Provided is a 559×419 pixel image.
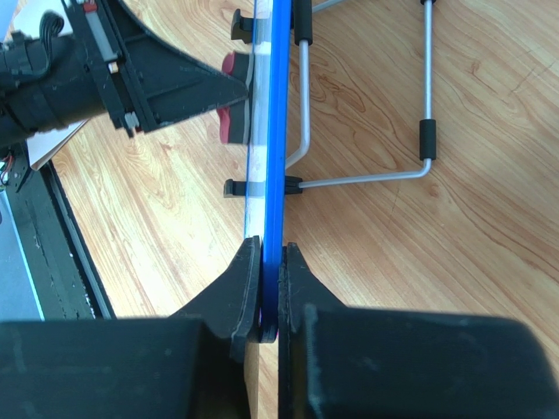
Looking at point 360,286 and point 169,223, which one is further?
point 169,223

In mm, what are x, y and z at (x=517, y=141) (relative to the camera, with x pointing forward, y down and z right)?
(232, -42, 146)

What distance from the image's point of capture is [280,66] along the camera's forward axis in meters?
0.11

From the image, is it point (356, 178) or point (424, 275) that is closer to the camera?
point (424, 275)

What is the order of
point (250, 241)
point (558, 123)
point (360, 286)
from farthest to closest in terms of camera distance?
point (360, 286), point (558, 123), point (250, 241)

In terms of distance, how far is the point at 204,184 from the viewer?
38.8 centimetres

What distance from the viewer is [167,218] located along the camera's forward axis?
0.42 metres

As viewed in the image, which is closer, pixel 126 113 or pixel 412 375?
pixel 412 375

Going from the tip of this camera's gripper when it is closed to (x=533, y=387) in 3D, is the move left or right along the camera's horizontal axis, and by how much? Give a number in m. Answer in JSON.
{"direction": "right", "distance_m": 0.026}

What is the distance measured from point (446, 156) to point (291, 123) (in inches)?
5.13

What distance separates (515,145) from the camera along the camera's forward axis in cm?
23.3

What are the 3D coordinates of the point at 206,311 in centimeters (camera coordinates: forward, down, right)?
(8.1, 2.2, -1.6)

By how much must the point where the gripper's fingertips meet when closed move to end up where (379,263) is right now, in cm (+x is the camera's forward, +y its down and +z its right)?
(12.8, 2.3, 7.8)

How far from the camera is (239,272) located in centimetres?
10.7

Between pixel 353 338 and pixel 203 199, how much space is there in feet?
1.20

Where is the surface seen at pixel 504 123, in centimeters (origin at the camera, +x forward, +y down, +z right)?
(23.7, -5.4, 14.0)

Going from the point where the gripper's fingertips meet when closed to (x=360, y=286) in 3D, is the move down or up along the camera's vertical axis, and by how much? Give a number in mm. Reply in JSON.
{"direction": "down", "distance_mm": 41}

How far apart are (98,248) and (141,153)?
5.92 inches

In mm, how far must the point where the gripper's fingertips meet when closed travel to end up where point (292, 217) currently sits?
175

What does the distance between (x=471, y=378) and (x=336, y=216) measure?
27.1 centimetres

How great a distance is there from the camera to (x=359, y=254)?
28.6 centimetres

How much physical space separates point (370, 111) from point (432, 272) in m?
0.13

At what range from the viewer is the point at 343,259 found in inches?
11.57

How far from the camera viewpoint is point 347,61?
302 millimetres

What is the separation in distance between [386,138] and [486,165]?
6.9 cm

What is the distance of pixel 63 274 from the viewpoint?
54.6 cm

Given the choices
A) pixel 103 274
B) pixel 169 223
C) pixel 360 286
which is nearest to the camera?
pixel 360 286
